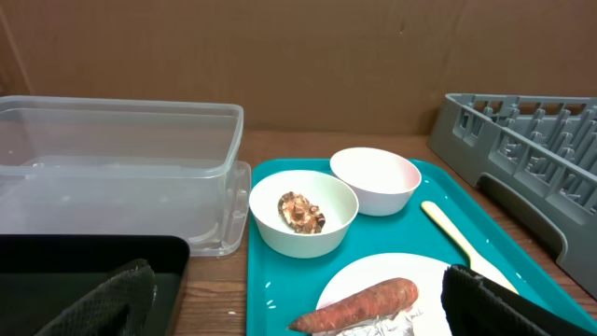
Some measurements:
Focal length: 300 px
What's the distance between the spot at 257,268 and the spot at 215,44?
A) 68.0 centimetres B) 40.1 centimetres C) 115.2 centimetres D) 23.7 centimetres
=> B
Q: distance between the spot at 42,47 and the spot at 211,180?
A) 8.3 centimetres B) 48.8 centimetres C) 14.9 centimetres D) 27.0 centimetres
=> B
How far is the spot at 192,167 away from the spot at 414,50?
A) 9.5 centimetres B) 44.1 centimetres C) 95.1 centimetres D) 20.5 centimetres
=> B
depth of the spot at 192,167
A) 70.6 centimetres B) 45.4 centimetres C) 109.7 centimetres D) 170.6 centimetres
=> B
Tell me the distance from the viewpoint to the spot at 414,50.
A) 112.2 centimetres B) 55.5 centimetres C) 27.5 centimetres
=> B
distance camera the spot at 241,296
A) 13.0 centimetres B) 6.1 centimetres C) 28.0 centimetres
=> C
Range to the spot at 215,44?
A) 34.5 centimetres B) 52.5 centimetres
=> B
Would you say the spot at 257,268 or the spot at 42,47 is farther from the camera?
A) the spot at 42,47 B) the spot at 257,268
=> A
